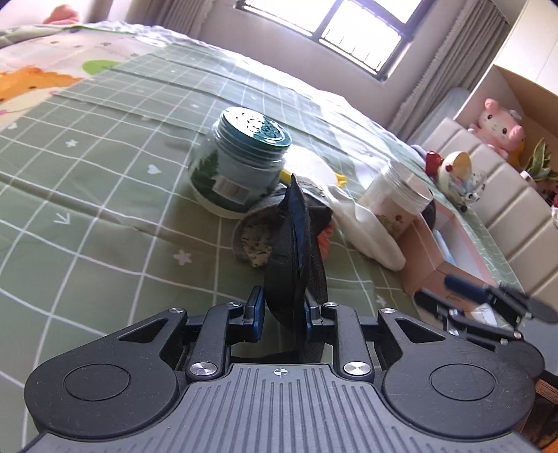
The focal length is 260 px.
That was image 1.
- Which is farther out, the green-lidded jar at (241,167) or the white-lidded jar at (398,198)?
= white-lidded jar
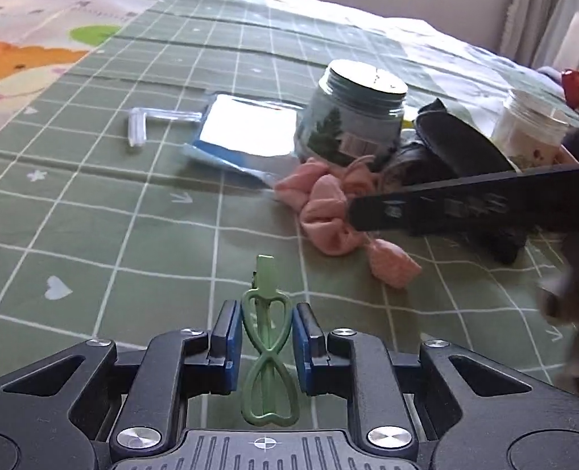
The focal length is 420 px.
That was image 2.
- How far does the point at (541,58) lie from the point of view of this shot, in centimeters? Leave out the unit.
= 187.0
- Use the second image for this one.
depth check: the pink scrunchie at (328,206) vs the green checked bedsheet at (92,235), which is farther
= pink scrunchie
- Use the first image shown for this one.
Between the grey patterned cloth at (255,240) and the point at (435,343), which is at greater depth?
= grey patterned cloth at (255,240)
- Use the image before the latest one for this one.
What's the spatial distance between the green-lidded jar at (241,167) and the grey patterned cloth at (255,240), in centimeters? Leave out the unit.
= 6.0
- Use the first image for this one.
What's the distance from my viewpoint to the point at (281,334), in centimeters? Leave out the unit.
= 17.1
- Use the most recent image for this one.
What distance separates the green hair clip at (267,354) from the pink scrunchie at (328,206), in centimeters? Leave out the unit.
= 13.9
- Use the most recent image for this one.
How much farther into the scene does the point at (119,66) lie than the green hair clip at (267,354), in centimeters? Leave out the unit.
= 28.9
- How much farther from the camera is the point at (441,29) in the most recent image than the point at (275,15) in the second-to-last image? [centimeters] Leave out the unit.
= 53.1
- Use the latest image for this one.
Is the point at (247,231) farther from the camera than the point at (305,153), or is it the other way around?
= point at (305,153)
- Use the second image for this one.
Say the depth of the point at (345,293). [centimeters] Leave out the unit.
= 23.3
